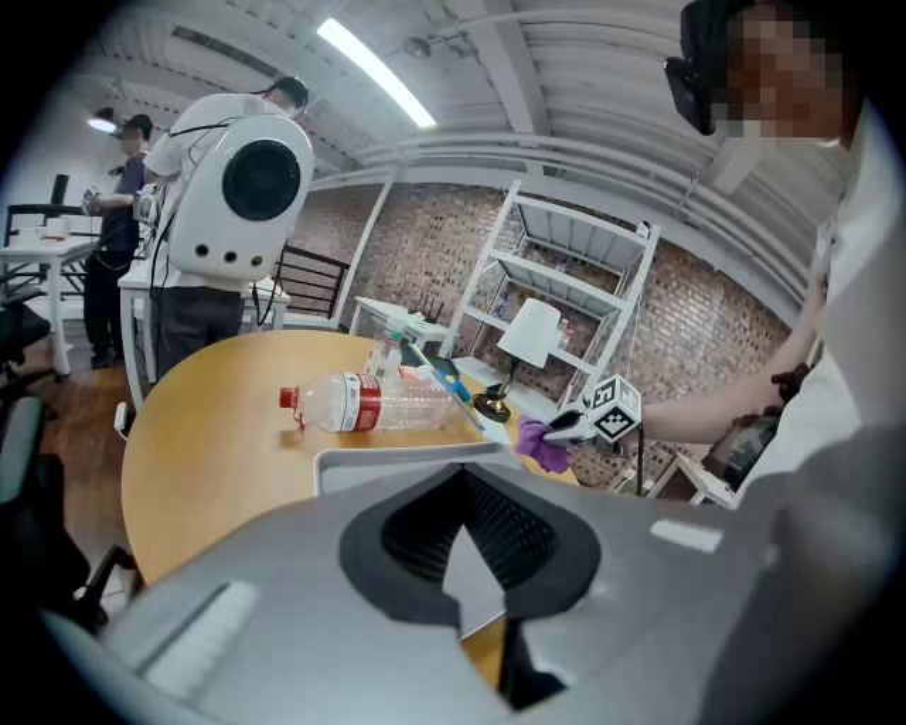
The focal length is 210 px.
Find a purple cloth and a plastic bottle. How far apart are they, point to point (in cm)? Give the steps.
Purple cloth: pixel (552, 456), depth ~ 41.0 cm
Plastic bottle: pixel (337, 401), depth ~ 30.7 cm
Difference in the image plane ~ 41.8 cm
Depth difference = 41.0 - 30.7 = 10.3 cm
Straight-line distance = sqrt(difference in the image plane**2 + depth difference**2) = sqrt(41.8**2 + 10.3**2) = 43.1 cm
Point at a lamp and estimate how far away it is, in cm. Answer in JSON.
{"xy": [530, 339], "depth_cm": 59.0}
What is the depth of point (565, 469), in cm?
41.0
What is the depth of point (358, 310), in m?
1.77
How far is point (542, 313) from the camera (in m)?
0.59
